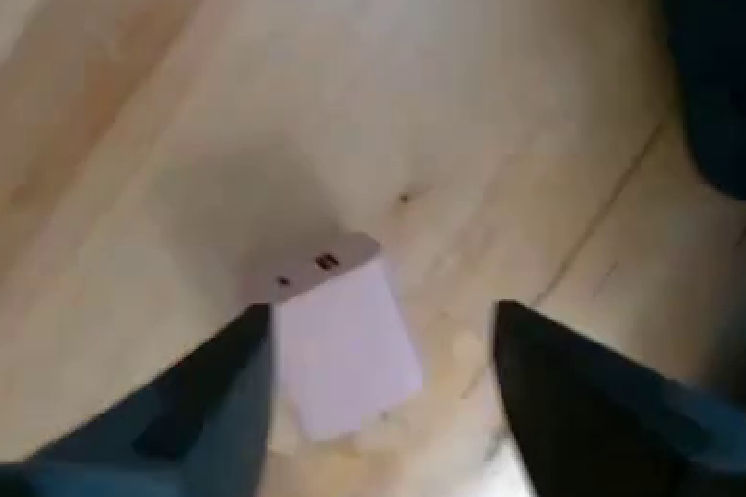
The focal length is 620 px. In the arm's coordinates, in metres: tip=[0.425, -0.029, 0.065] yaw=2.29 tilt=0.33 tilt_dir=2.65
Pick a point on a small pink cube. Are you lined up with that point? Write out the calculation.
Small pink cube: at (340, 338)
Where the gripper would land: (286, 227)
Error right in the picture ≈ 0.007 m
Error up in the picture ≈ -0.024 m
Picture right, in the arm's axes = (cos(yaw), sin(yaw)) = (cos(2.29), sin(2.29)) = (-0.659, 0.752)
Picture up, in the arm's axes = (-sin(yaw), cos(yaw)) = (-0.752, -0.659)
Move = error right · picture right + error up · picture up = 0.007 · (-0.659, 0.752) + (-0.024) · (-0.752, -0.659) = (0.013, 0.021) m
Goal = tip + move = (0.425, -0.029) + (0.013, 0.021) = (0.438, -0.008) m
Length of the move = √(0.013² + 0.021²) = 0.025 m
Lined up (within 0.02 m)? 0.025 ≥ 0.02, so no
